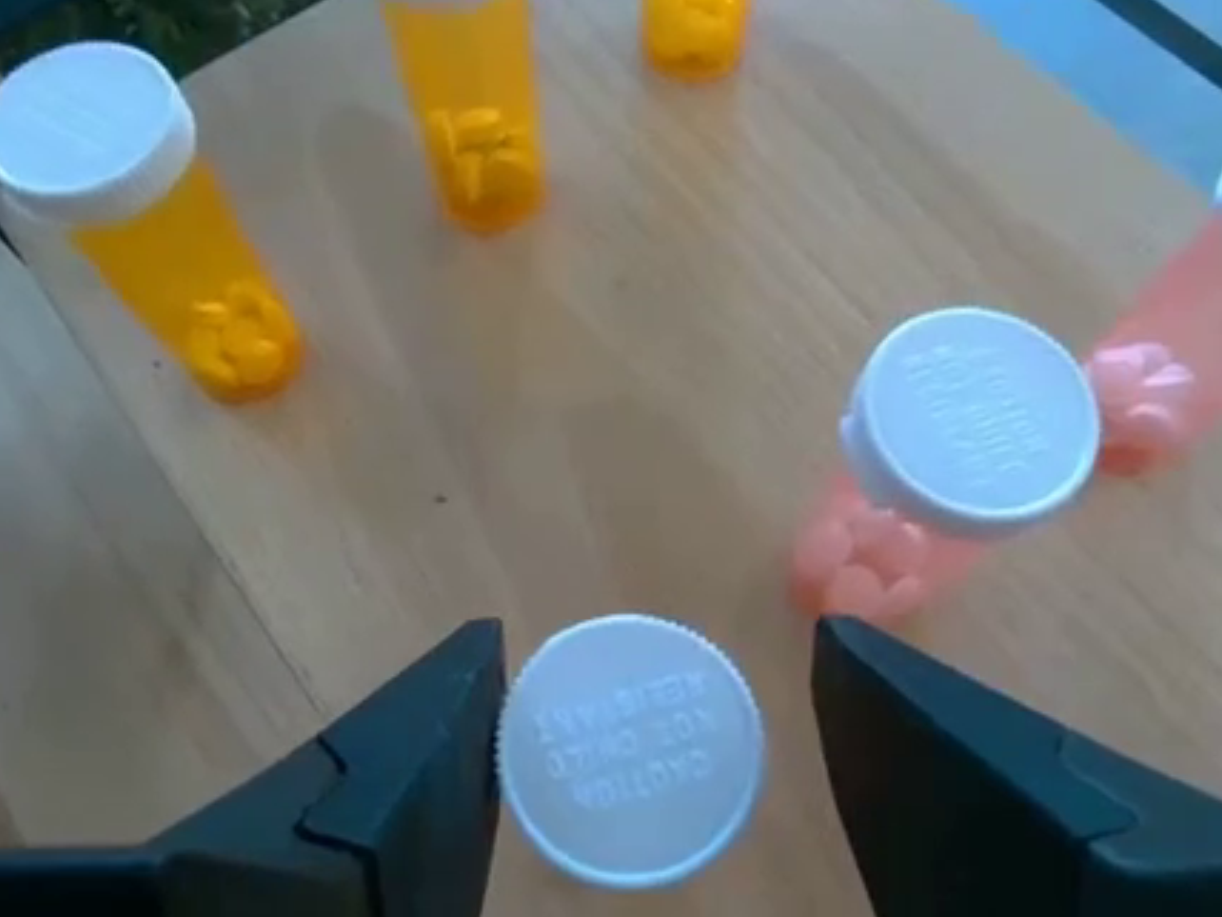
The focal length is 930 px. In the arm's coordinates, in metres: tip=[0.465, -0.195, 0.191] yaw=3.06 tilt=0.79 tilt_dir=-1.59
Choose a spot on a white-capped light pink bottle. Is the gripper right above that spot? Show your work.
White-capped light pink bottle: at (629, 749)
Spot straight below the gripper: (676, 652)
Gap right in the image ≈ -0.005 m
Gap up in the image ≈ -0.014 m
Image right, in the arm's axes = (cos(yaw), sin(yaw)) = (cos(3.06), sin(3.06)) = (-0.997, 0.082)
Image up, in the arm's axes = (-sin(yaw), cos(yaw)) = (-0.082, -0.997)
Move = gap right × image right + gap up × image up = -0.005 × (-0.997, 0.082) + (-0.014) × (-0.082, -0.997) = (0.006, 0.014) m
Goal = tip + move = (0.465, -0.195) + (0.006, 0.014) = (0.471, -0.181) m
Distance to move = √(0.006² + 0.014²) = 0.015 m
Lined up (within 0.02 m)? 0.015 < 0.02, so yes
